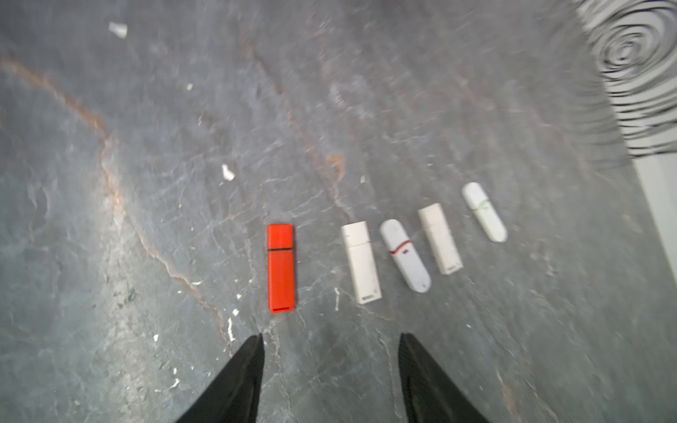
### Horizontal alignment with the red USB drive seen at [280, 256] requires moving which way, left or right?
left

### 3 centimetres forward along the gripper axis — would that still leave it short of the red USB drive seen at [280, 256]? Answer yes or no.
yes

